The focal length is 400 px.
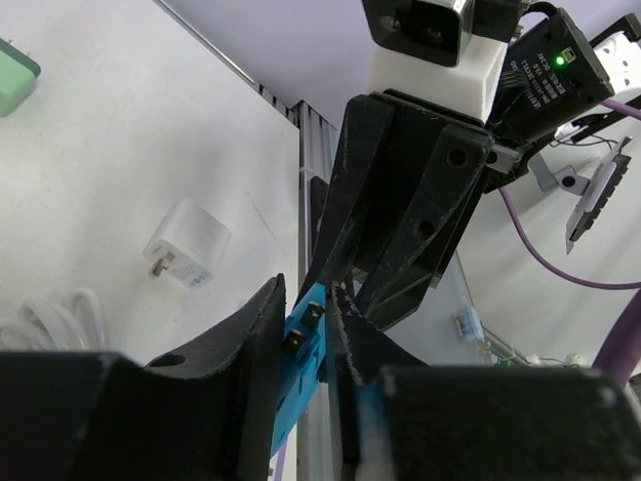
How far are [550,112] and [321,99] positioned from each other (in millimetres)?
534

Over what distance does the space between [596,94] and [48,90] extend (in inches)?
15.17

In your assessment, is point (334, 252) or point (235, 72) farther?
point (235, 72)

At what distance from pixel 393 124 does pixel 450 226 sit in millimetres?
54

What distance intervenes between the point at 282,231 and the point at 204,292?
0.156 metres

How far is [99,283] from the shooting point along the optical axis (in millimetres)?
283

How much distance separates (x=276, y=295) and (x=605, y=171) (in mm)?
669

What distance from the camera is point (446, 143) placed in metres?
0.164

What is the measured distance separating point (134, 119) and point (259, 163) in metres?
0.169

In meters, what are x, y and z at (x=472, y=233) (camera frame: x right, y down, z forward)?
(0.416, -0.020, 1.099)

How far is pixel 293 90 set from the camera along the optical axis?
2.257ft

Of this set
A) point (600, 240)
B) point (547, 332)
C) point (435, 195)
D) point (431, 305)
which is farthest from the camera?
point (547, 332)

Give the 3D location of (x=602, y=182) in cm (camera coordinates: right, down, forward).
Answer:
(42.9, -8.9, 60.4)

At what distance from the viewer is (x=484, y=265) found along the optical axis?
1.215 meters

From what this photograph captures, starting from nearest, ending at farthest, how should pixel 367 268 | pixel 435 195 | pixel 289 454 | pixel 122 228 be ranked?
pixel 435 195 < pixel 367 268 < pixel 122 228 < pixel 289 454

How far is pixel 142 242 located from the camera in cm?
32.5

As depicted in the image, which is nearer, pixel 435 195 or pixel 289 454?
pixel 435 195

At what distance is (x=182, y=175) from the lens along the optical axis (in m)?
0.397

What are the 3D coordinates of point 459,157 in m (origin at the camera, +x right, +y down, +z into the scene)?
(0.058, -0.035, 0.167)

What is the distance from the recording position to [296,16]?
59.3 cm

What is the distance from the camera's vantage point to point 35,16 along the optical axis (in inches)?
13.62

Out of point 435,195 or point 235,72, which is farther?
point 235,72

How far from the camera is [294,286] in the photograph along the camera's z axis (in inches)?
17.87
